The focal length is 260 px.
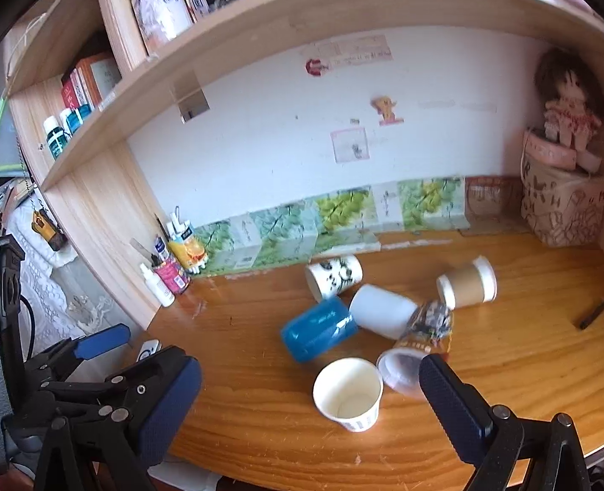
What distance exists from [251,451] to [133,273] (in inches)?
20.50

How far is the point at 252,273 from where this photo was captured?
2.024ft

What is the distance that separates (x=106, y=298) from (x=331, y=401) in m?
0.621

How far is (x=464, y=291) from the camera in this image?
0.325 metres

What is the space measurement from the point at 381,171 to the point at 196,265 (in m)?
0.532

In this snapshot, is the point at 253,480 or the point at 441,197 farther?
the point at 441,197

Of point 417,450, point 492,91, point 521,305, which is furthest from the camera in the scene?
point 492,91

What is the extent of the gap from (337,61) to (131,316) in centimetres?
74.1

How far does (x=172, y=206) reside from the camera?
697mm

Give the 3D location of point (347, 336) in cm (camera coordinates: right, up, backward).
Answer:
(6.6, -13.2, -36.1)

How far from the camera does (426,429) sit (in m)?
0.229

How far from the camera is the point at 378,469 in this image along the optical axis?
0.207 meters

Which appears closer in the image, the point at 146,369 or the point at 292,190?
the point at 146,369

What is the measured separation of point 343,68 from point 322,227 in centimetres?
38.1

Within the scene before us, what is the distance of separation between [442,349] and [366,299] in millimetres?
139

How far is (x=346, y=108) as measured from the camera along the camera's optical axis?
472mm

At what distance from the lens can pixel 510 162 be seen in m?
0.431

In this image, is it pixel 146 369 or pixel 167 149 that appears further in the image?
pixel 167 149

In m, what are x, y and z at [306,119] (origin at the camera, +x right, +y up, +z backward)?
(0.006, 0.264, -0.502)

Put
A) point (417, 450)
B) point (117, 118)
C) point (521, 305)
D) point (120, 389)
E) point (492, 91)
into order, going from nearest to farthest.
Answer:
point (120, 389), point (417, 450), point (521, 305), point (492, 91), point (117, 118)

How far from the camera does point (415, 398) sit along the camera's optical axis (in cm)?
26.8

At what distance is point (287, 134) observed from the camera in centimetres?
52.9

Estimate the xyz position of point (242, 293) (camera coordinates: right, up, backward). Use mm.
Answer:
(-133, -104, -567)
